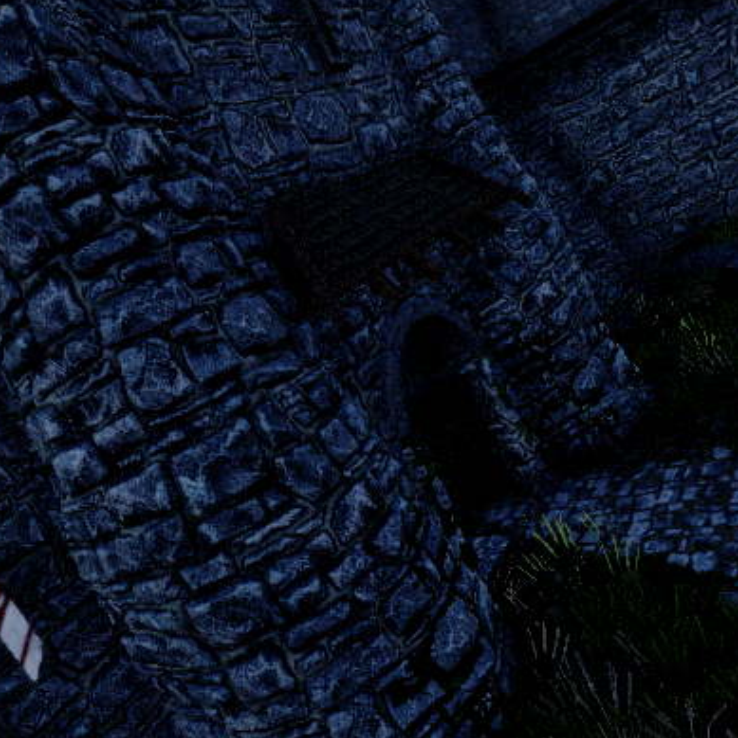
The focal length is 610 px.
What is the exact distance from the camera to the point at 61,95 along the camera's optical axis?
559 cm

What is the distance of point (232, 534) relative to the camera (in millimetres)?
5537

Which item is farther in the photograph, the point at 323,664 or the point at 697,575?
the point at 697,575

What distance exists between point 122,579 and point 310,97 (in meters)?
7.30

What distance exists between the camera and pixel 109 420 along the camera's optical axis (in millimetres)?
5578

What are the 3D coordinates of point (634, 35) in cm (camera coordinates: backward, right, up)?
(-1826, 697, 880)

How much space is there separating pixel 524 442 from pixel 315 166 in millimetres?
6194

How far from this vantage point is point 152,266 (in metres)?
5.67

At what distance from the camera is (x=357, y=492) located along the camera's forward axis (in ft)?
20.4

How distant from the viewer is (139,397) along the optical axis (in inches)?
217

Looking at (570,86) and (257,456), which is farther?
(570,86)

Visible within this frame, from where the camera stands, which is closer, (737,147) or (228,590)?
(228,590)

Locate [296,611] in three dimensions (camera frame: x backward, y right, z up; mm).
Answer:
(-5651, -718, -2383)

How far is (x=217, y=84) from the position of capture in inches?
314

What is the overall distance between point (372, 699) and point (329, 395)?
10.7ft

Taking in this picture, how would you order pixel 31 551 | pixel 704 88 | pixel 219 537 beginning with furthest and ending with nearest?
pixel 704 88
pixel 31 551
pixel 219 537

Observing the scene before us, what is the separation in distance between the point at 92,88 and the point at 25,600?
6.17 meters

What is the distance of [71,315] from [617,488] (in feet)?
29.7

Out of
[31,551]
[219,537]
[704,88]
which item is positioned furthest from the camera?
[704,88]

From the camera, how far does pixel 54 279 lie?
5.55 meters

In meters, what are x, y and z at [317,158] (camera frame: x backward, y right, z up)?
(-9.22, -0.81, 3.01)

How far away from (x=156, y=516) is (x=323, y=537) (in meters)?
1.64

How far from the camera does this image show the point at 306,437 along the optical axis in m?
6.04
